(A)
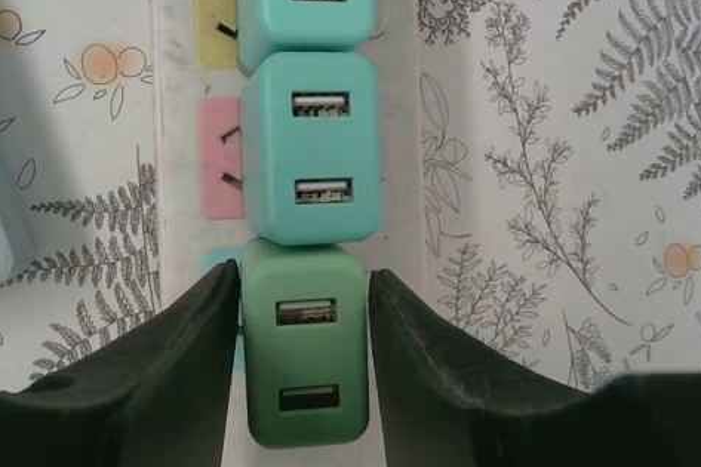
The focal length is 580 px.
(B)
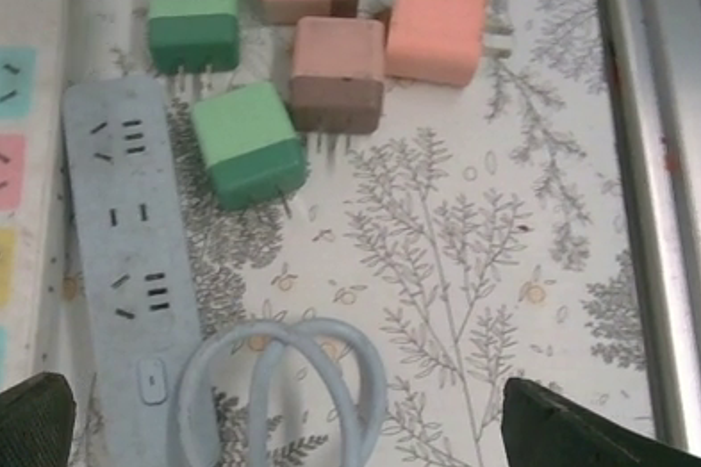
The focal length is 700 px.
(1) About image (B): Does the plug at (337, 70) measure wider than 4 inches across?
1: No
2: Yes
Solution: 1
